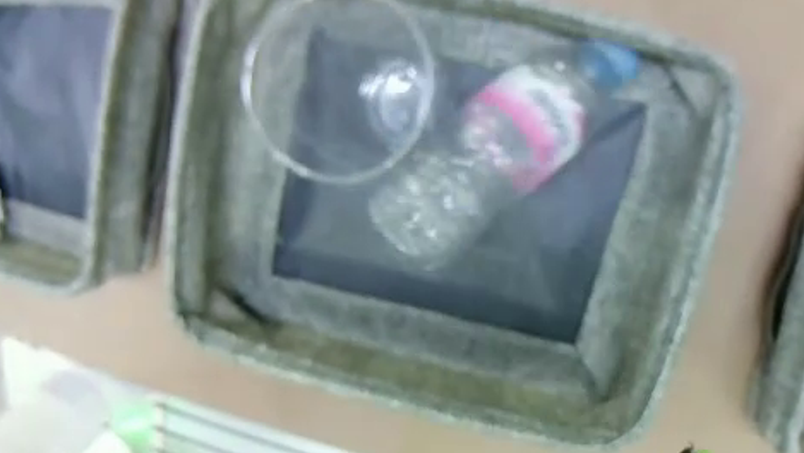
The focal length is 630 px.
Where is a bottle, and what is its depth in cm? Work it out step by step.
Location: (522, 126)
Edge pixels: (470, 102), (544, 183)
Size in the image = √((544 − 470)² + (183 − 102)²) = 110 px
Actual size ≈ 6.3 cm
Depth = focal length × actual size ÷ size in the image = 630 × 6.3 ÷ 110 = 36.1 cm
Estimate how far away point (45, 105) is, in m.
0.383
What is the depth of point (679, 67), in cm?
30.8
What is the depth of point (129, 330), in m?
0.435
